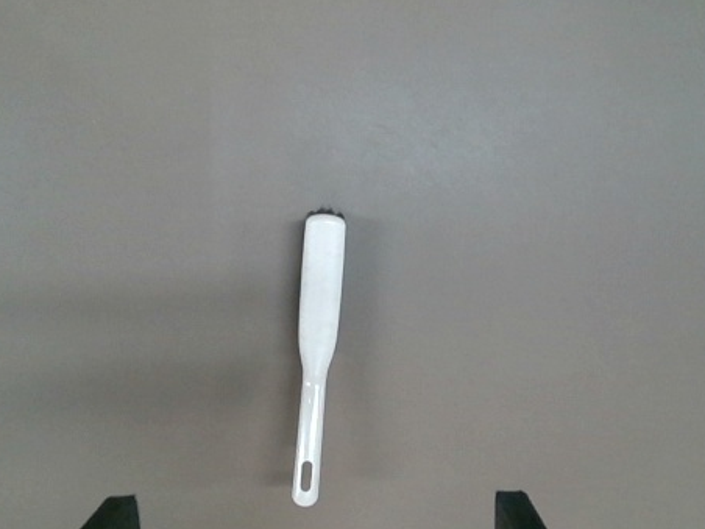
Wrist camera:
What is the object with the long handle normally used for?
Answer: Scrubbing or cleaning surfaces
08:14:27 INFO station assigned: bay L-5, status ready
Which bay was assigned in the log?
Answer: The assigned bay was L-5.
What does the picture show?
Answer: A white brush with dark bristles lies on a plain grey surface, with two dark gripper tips at the bottom edge.
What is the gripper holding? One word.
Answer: Nothing
How far away from the viewer does pixel (258, 31) sit? (Unit: centimetres) Digits only.
Answer: 59.2
What's the camera's distance to the brush near (322, 298)? (Unit: centimetres) Digits only.
Answer: 57.9
